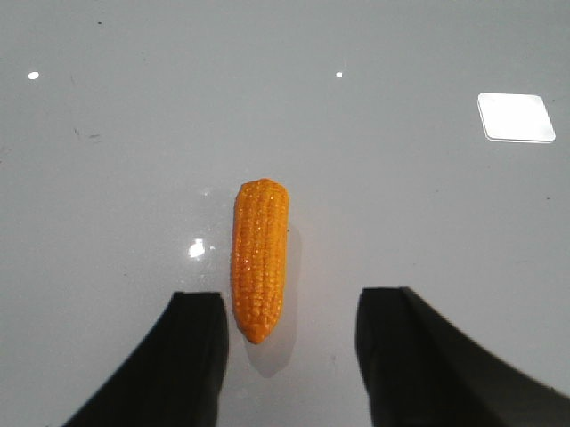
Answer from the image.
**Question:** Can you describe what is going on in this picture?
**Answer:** An orange, bumpy object that looks like an ear of corn lies on a shiny grey surface. Two dark, blurry gripper fingers reach in from the bottom edge, and a plain white four-sided shape is near the right edge.

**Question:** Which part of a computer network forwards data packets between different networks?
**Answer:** A router

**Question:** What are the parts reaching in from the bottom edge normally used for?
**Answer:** Gripping and picking things up

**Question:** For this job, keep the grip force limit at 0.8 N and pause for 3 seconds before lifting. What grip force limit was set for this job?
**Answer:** The grip force limit is 0.8 N.

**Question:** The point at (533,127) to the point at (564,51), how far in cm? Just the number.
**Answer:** 15.9

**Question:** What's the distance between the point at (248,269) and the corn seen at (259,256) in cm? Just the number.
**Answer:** 1.2

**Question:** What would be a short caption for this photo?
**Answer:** Gripper approaching orange corn on a grey surface

